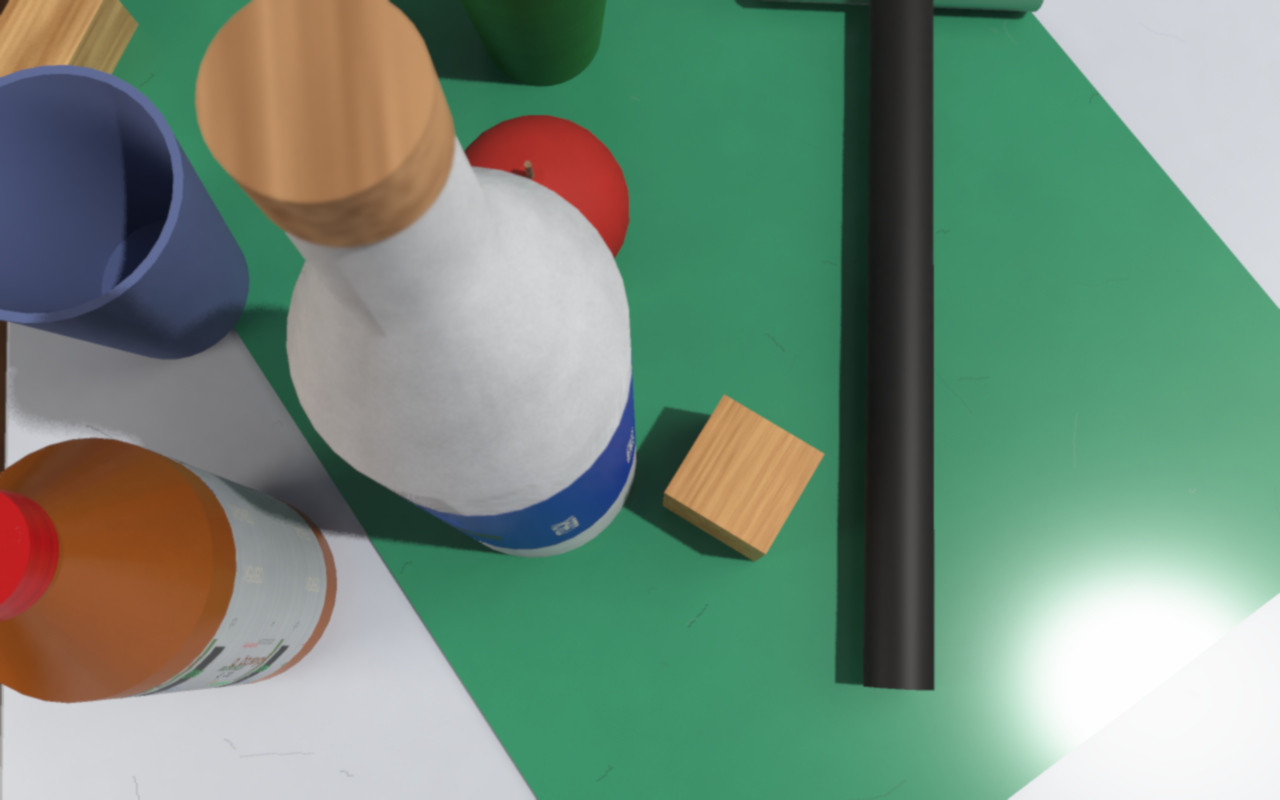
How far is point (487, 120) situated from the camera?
0.470 metres

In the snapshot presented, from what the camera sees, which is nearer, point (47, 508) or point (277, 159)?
point (277, 159)

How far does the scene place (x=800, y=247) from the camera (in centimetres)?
45.9

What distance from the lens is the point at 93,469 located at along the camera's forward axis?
0.300 meters

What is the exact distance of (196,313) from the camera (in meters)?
0.411

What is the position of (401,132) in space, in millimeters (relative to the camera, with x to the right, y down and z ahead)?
(-30, -33, 146)

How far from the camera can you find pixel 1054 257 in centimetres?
45.7

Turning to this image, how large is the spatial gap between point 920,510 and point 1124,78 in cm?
20.3

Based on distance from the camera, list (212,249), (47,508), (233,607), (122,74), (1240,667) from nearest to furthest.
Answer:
(47,508) < (233,607) < (212,249) < (1240,667) < (122,74)

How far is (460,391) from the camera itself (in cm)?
22.2

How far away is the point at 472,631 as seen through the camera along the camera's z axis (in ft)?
1.410

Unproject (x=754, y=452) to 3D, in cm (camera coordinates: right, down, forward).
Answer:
(3.9, 1.8, 40.2)

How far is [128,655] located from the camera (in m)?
0.297

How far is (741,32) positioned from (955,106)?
0.298 ft

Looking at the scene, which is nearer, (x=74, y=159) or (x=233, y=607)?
(x=233, y=607)

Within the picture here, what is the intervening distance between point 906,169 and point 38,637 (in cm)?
32.2

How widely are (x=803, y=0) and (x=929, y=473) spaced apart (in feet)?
0.642

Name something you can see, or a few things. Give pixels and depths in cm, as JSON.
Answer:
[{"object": "cup", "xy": [108, 220], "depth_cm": 44.3}, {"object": "block", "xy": [741, 479], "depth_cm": 40.0}]
